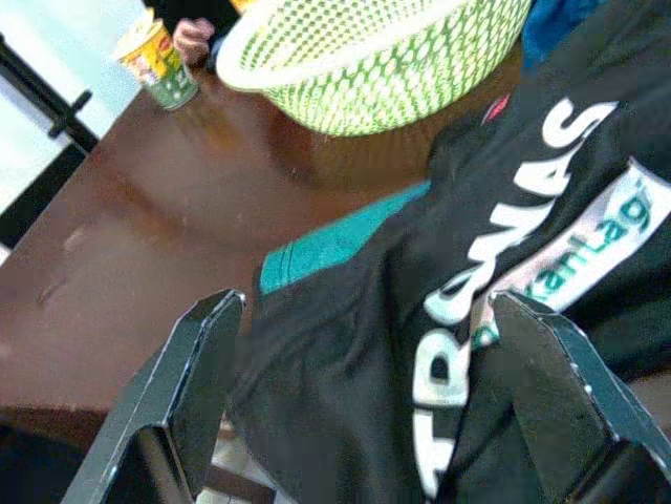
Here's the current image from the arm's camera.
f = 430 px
Q1. Find the distance between point (15, 368) and the camera.
A. 0.250 m B. 0.405 m
A1. B. 0.405 m

Q2. Checking: how far is point (628, 398) from my camera right now?
A. 0.069 m B. 0.128 m
A2. A. 0.069 m

Q3. distance camera point (337, 361)
A. 0.099 m B. 0.188 m
A3. B. 0.188 m

Q4. What's the 3D distance point (617, 481) to point (337, 361)?
A. 0.076 m B. 0.132 m
A4. B. 0.132 m

Q5. Looking at this photo, is point (363, 198) farther from the camera than point (617, 481)?
A. No B. Yes
A5. B. Yes

Q6. Could you tell me how far apart point (628, 398) and point (373, 83) really are?
A. 0.789 m B. 0.279 m C. 0.469 m D. 1.329 m
A6. B. 0.279 m

Q7. Give the depth of point (484, 55) relative to the camera.
A. 0.489 m B. 0.309 m
A7. B. 0.309 m

